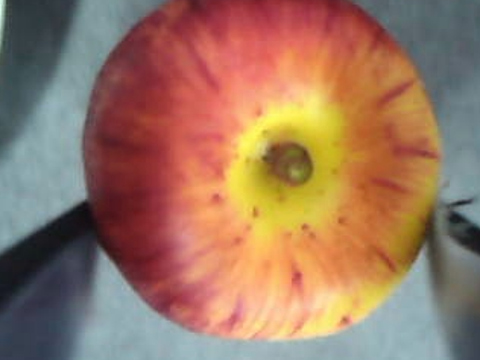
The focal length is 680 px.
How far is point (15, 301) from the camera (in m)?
0.09
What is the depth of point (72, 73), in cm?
17.7
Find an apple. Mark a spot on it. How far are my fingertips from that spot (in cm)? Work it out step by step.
Where the fingertips would meet: at (266, 219), depth ≈ 13.4 cm
Apple: at (263, 142), depth ≈ 11.2 cm
Ahead = object depth − fingertip depth = 11.2 − 13.4 = -2.2 cm
Right of the fingertips ≈ 0.0 cm
Down from the fingertips ≈ -1.7 cm
Straight-line distance = √(ahead² + right² + down²) = √((-2.2)² + 0.0² + (-1.7)²) = 2.8 cm
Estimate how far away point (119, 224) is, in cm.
11.4
